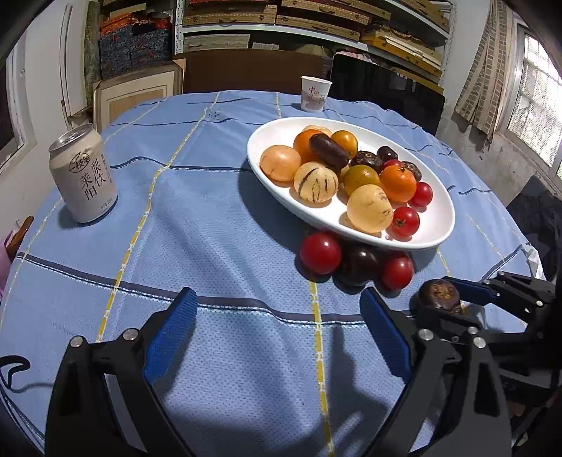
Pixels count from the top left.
**Where along the depth axis is the surface at [277, 196], counting from the camera?**
Depth: 162 millimeters.

**which of the surface at [371, 349] and the surface at [137, 142] does the camera see from farther away**
The surface at [137, 142] is more distant.

**What's the camera's distance to the surface at [152, 122]?**
334 millimeters or so.

**80 millimeters: is the surface at [148, 288] farther than that from the camera?**
yes

**closer to camera: the surface at [370, 98] or the surface at [235, 329]?**
Closer: the surface at [235, 329]

**Distance, the surface at [148, 288] to the surface at [137, 142]?**
The distance is about 259 millimeters.

